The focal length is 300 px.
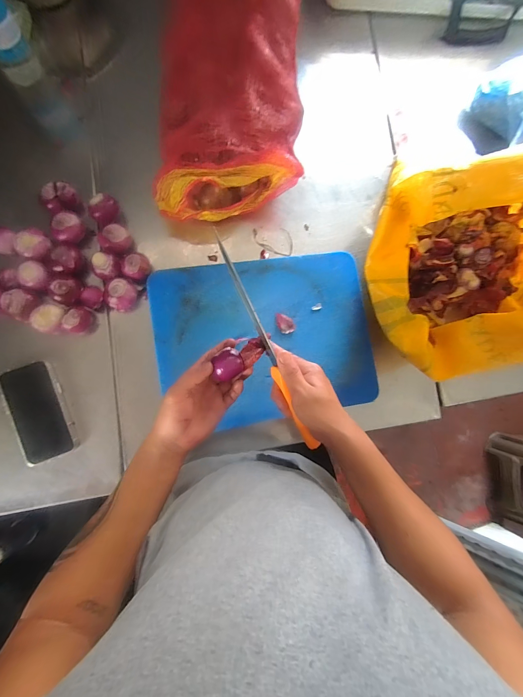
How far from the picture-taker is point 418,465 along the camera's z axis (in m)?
1.38

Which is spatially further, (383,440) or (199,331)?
(383,440)

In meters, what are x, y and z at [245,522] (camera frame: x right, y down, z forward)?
(-0.015, 0.160, 0.271)

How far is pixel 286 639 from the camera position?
0.585 feet

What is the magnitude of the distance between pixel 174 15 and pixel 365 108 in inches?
15.87

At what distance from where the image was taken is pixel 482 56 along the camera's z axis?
674 mm

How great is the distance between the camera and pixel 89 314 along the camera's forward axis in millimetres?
512

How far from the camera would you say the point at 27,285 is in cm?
48.8

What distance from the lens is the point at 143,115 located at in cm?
75.2

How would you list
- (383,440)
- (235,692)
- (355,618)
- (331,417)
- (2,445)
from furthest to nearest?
1. (383,440)
2. (2,445)
3. (331,417)
4. (355,618)
5. (235,692)

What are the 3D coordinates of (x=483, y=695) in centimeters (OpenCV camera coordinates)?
(12.2, 19.0, 16.2)

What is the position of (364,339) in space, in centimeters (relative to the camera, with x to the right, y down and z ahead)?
(19.4, -1.7, 55.7)

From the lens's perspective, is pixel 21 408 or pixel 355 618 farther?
pixel 21 408

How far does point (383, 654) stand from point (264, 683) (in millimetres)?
71

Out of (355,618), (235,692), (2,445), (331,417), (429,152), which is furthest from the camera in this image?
(429,152)

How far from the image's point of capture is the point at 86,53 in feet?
2.06

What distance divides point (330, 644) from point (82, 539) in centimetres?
29.8

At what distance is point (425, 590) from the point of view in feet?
1.05

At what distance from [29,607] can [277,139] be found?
71.0 cm

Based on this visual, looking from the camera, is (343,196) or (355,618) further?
(343,196)

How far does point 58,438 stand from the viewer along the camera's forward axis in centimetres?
48.5

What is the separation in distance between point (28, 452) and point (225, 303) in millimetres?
404

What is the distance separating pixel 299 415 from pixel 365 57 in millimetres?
789
